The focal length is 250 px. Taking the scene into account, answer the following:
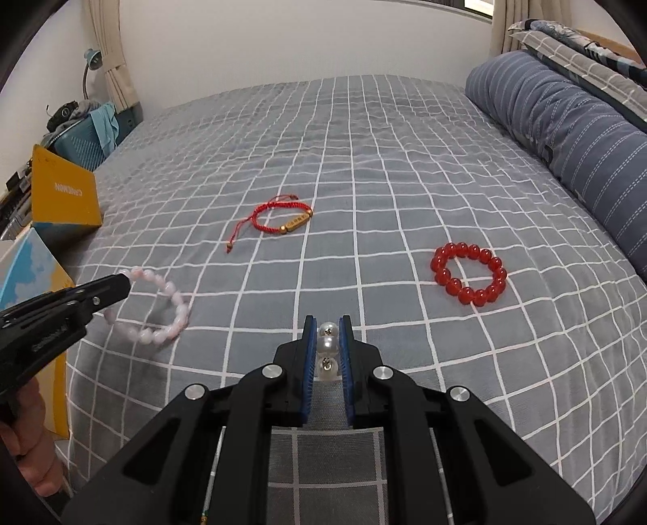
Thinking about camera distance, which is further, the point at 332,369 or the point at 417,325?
the point at 417,325

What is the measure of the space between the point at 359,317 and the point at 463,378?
0.297 feet

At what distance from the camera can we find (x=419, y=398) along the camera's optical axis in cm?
6.2

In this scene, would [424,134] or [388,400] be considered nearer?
[388,400]

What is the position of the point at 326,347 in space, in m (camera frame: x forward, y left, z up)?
(0.116, 0.001, -0.041)

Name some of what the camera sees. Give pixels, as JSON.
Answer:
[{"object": "pink bead bracelet", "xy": [157, 307]}, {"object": "red cord bracelet", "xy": [283, 218]}, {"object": "pearl string", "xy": [328, 351]}, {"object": "red bead bracelet", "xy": [469, 275]}]

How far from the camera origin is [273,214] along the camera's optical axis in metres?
0.284

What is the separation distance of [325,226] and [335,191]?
0.077 metres

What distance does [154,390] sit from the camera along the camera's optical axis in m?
0.139

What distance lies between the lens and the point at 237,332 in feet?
0.574

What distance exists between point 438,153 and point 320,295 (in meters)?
0.373

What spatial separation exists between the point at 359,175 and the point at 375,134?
203 millimetres

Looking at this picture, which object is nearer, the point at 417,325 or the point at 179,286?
the point at 417,325

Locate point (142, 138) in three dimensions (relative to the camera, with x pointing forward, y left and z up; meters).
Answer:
(0.696, 0.758, 0.503)

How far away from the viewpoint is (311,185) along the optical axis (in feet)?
1.077

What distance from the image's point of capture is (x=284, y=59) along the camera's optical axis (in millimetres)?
735

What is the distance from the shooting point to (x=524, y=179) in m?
0.339

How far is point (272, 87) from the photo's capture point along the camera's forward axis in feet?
2.554
